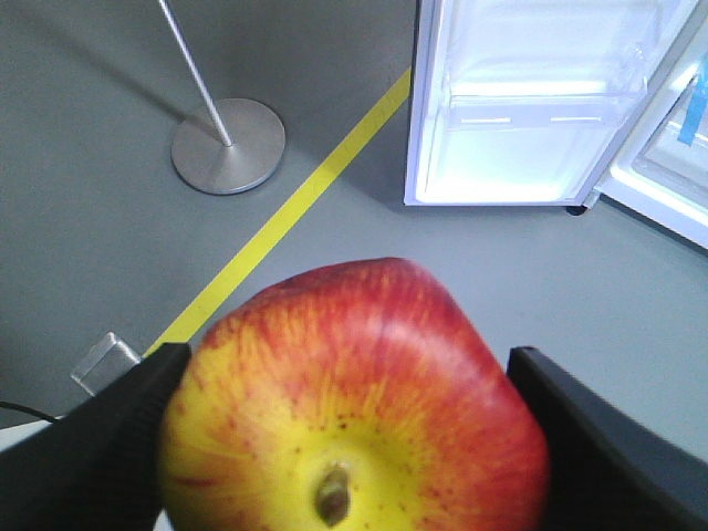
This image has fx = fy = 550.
- more distant: the surface at x=679, y=496 or the surface at x=383, y=514: the surface at x=383, y=514
- measured distance the surface at x=594, y=55 to the surface at x=258, y=91: 35.3 inches
- the surface at x=594, y=55 z distance from camera: 31.7 inches
